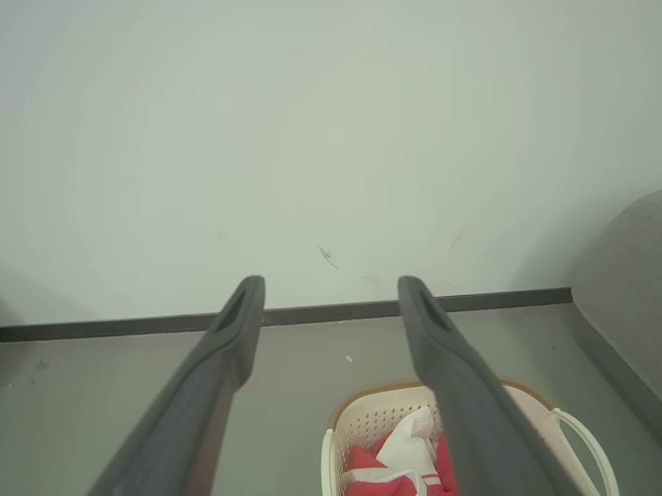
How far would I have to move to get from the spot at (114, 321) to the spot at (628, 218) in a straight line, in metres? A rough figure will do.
1.00 m
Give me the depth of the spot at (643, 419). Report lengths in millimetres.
520 mm
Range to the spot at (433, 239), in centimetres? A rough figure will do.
66 cm
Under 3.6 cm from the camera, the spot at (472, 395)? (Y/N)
N
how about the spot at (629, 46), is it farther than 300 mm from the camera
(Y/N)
Y
